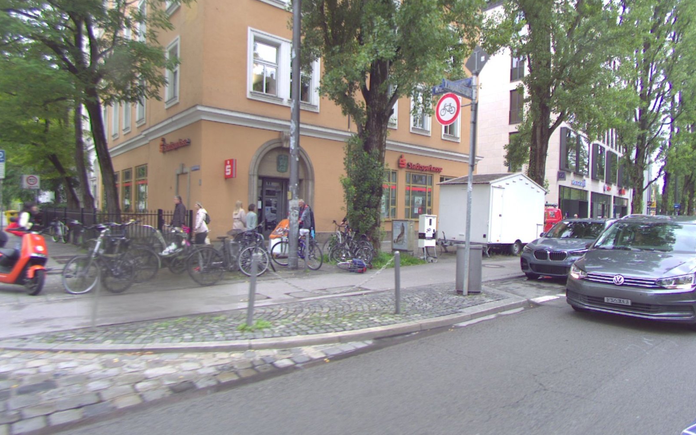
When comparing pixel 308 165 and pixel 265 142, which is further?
pixel 308 165

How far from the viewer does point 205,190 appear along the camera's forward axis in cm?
1552

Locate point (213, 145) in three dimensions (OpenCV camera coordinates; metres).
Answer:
(-4.88, -2.54, 15.70)

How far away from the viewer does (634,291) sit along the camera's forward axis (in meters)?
5.97

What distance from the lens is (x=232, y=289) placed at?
25.9 feet

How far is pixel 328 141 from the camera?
748 inches

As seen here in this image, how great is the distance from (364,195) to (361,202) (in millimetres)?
223

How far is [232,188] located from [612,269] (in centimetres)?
1285

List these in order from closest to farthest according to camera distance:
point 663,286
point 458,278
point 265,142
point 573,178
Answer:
1. point 663,286
2. point 458,278
3. point 265,142
4. point 573,178

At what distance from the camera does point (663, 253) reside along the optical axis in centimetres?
626

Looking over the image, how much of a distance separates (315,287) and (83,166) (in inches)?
615

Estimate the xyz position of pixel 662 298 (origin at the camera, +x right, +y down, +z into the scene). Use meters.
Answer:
(4.24, 1.05, 5.73)

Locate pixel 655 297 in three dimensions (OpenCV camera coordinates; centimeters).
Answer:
(418, 105, 578)

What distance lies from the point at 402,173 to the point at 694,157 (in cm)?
2666

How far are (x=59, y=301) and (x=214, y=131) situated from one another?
32.7 feet

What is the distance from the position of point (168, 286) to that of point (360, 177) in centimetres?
737

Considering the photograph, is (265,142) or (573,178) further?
(573,178)

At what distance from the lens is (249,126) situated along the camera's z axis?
653 inches

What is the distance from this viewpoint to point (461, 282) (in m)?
7.89

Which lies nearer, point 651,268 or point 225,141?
point 651,268

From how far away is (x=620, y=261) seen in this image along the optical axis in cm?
624

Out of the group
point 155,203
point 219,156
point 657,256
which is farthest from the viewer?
point 155,203

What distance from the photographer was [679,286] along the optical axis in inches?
229
